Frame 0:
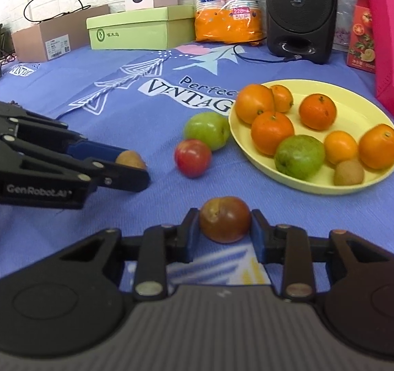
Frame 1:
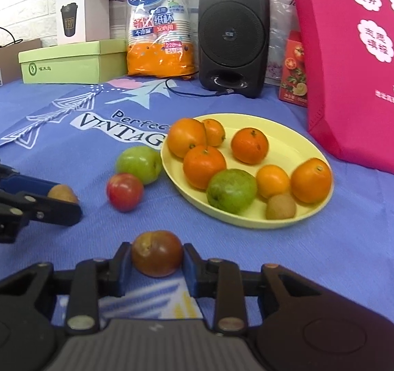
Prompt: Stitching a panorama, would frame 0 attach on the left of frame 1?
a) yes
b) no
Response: a)

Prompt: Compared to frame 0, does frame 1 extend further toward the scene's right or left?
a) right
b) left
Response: a)

